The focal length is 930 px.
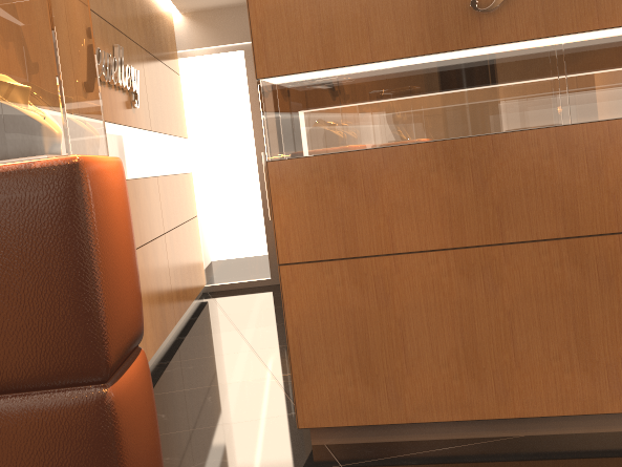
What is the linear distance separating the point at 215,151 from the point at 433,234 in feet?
22.4

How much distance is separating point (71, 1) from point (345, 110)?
249cm

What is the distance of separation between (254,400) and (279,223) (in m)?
1.60

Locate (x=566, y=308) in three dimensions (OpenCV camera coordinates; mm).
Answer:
(1179, 344, 4398)

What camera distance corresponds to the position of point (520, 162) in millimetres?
4367

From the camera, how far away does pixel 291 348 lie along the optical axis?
4.64 m

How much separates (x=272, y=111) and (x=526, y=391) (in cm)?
180

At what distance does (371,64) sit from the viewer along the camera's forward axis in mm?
4442

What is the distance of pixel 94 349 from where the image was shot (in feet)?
6.35

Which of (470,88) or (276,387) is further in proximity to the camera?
(276,387)

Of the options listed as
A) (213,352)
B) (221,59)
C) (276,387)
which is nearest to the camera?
(276,387)

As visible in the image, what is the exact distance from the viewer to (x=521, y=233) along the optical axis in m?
4.40

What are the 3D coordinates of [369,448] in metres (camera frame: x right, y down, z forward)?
(0.28, 1.05, 4.58)

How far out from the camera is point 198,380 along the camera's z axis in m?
6.46

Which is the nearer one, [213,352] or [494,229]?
[494,229]

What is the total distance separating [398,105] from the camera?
14.6 ft

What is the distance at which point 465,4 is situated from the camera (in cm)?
434

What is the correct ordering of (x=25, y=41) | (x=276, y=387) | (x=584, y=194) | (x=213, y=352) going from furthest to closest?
1. (x=213, y=352)
2. (x=276, y=387)
3. (x=584, y=194)
4. (x=25, y=41)

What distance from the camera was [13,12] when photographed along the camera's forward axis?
1909 mm

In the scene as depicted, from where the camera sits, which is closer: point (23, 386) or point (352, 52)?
point (23, 386)

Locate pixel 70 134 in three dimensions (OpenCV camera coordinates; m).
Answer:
(-0.51, -0.21, 1.95)

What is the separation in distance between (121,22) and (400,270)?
12.5 ft

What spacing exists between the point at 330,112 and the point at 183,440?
1961mm
